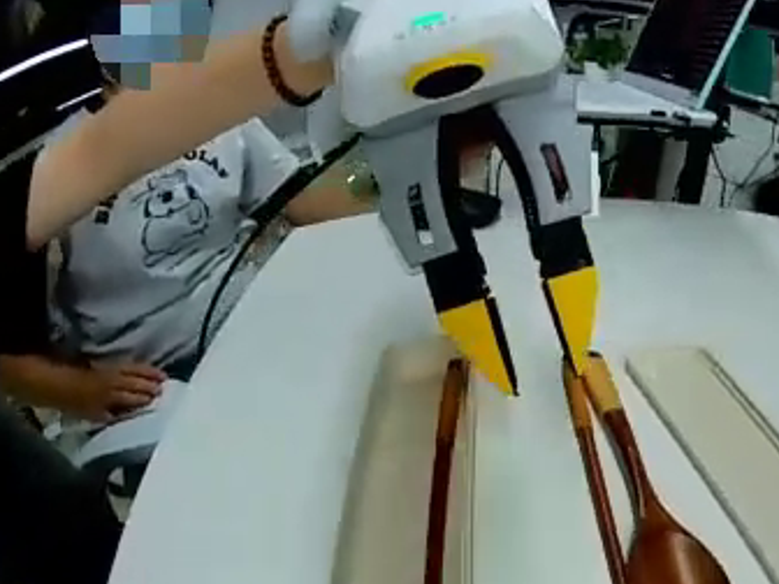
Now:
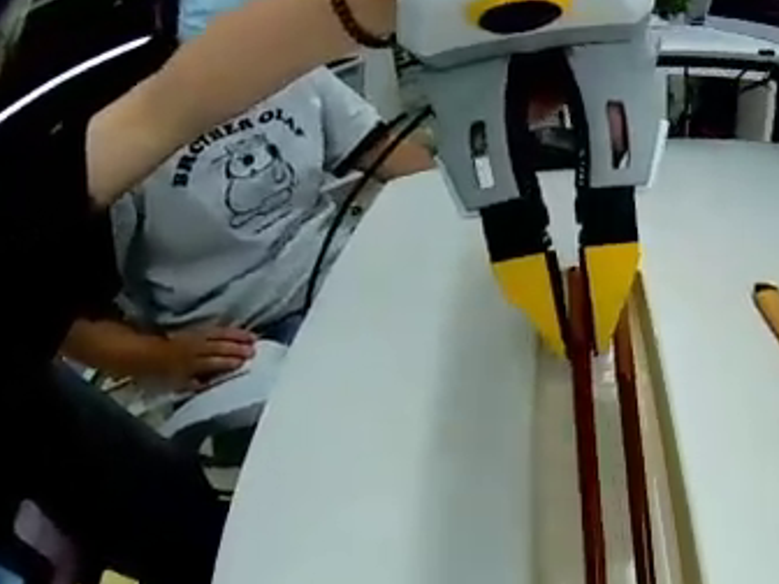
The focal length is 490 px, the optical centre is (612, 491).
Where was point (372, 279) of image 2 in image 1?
[257, 335]
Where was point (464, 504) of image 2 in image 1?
[297, 554]
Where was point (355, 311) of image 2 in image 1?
[238, 367]
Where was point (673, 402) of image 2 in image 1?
[481, 467]
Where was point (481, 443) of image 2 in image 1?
[317, 501]
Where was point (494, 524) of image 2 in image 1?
[318, 574]
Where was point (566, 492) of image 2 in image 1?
[378, 548]
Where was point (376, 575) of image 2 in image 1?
out of view
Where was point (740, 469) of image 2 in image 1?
[534, 531]
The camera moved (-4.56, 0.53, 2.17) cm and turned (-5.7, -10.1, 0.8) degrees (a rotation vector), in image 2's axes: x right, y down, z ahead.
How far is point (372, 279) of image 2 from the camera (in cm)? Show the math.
Same point in image 1: (257, 335)
Lens distortion: too large to triangulate
Estimated depth ~ 27.9 cm
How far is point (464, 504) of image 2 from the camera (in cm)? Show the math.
Same point in image 1: (297, 554)
Lens distortion: too large to triangulate
Estimated depth ~ 17.9 cm
